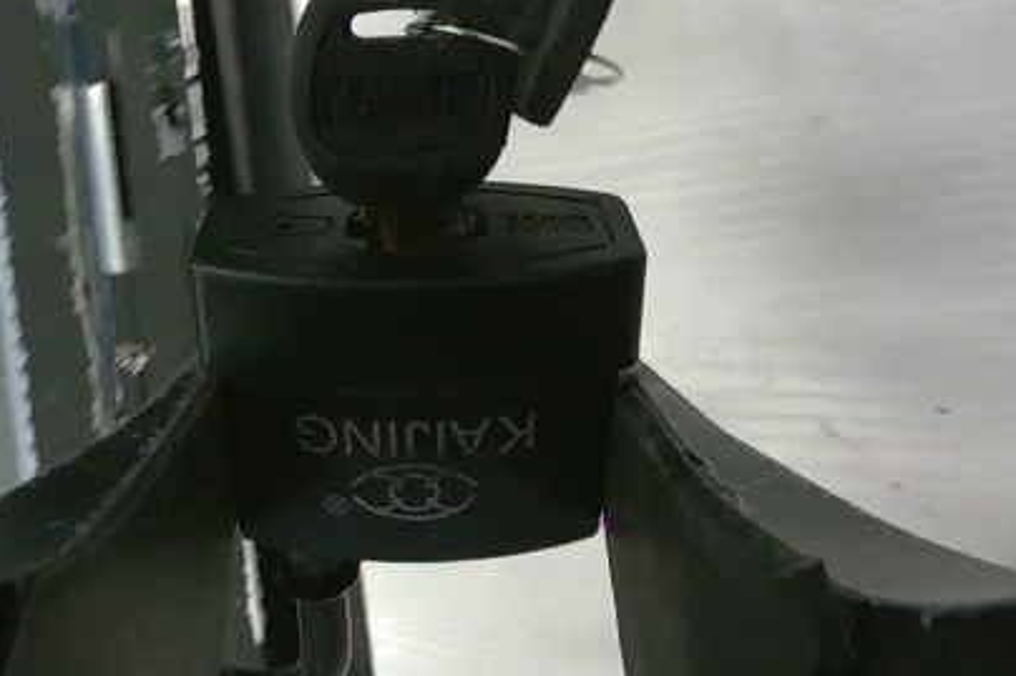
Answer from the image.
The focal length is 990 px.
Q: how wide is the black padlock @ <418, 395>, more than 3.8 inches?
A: No.
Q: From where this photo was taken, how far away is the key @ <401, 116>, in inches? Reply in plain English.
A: I'd say 4.5 inches.
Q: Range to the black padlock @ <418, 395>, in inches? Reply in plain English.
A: About 4.8 inches from the camera.
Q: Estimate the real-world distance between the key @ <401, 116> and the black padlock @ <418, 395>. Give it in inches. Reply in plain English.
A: Somewhere around 1.3 inches.
